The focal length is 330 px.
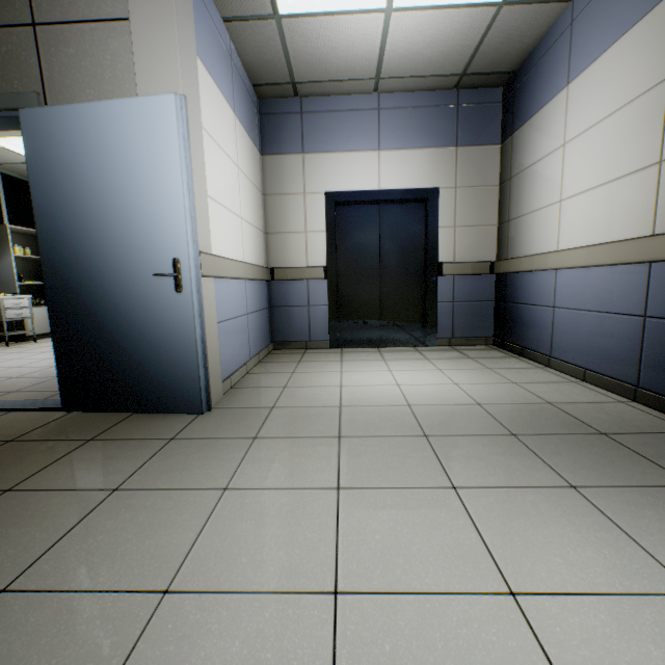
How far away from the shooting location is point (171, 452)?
5.97ft

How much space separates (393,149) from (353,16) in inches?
60.1

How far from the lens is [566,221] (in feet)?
10.0

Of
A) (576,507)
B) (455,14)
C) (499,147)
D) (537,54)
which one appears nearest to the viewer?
(576,507)

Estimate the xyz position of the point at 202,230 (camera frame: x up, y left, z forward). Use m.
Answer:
(0.74, 0.94, 2.41)

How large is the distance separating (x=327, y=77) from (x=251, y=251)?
2232 millimetres

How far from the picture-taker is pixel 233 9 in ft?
9.53

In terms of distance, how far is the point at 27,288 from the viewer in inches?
269

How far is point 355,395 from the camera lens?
268 centimetres

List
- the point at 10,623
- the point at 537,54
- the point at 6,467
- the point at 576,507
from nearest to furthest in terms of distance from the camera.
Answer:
the point at 10,623 < the point at 576,507 < the point at 6,467 < the point at 537,54

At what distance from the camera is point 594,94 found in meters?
2.68

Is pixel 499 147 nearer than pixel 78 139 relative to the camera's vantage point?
No

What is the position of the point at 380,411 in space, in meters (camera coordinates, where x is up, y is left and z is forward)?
(-0.55, -0.34, 2.31)

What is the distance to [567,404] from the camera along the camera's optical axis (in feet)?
7.70

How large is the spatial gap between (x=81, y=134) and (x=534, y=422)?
337 cm

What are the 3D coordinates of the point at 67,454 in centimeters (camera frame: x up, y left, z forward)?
(-67, 146, 183)

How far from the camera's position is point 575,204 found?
9.64ft

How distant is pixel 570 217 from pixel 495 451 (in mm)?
2453

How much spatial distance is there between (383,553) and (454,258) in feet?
13.4

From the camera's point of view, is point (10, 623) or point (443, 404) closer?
point (10, 623)

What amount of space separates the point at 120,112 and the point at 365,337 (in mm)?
3566

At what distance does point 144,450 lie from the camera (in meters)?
1.85

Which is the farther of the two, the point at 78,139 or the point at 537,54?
the point at 537,54
